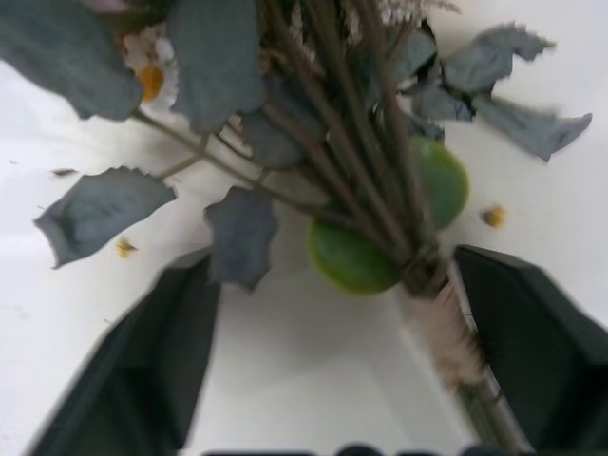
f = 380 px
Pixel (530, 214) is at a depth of 11.1 centimetres.
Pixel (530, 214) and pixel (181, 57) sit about 10.3 centimetres from each other.
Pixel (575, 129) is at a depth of 11.0 centimetres.
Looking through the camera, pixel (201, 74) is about 7.5 centimetres away.
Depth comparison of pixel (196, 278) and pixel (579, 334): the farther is pixel (196, 278).
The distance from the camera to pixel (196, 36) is 7.2 centimetres.
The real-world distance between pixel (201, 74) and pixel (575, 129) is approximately 10.7 centimetres.
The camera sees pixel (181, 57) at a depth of 7.3 centimetres.
